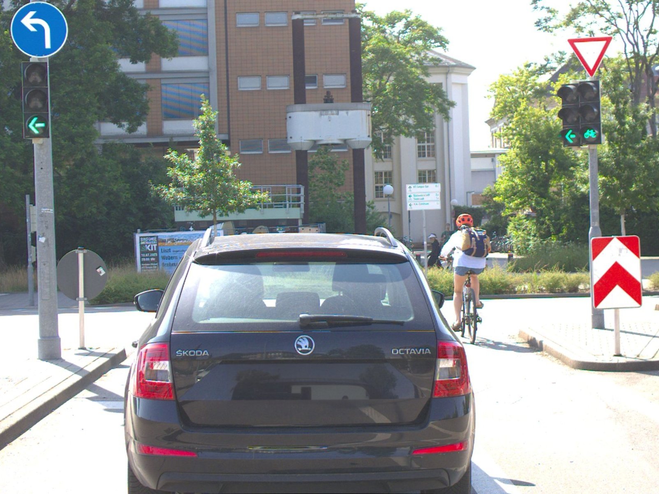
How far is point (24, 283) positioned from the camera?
52.2 m

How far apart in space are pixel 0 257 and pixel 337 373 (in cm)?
5358

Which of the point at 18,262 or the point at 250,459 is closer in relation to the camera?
the point at 250,459

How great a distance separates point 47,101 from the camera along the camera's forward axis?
64515 mm

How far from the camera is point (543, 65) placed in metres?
72.8

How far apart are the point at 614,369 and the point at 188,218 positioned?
39734 millimetres

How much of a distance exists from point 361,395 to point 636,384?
7824 millimetres

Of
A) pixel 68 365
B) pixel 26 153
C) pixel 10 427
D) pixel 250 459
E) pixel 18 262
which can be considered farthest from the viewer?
pixel 18 262

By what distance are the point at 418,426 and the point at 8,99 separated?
50266mm

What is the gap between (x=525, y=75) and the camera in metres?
79.4

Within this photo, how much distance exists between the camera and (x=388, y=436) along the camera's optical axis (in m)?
6.25

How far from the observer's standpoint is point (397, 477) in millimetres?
6195

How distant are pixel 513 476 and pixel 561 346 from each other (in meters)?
7.81

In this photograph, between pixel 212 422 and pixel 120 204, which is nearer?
pixel 212 422

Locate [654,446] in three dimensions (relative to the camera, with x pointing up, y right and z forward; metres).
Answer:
(-1.37, 2.25, 9.79)

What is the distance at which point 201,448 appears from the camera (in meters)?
6.18

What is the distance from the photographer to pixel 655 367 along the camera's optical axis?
14537 millimetres

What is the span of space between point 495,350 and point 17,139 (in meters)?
38.9

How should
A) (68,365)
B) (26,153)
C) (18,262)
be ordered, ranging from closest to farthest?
(68,365)
(26,153)
(18,262)

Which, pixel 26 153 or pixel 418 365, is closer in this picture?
pixel 418 365

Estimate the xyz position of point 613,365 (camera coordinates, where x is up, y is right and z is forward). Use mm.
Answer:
(-1211, 2933, 14586)

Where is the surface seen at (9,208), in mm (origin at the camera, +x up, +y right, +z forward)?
(1598, -13306, 58535)

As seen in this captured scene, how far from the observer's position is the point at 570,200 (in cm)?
7730
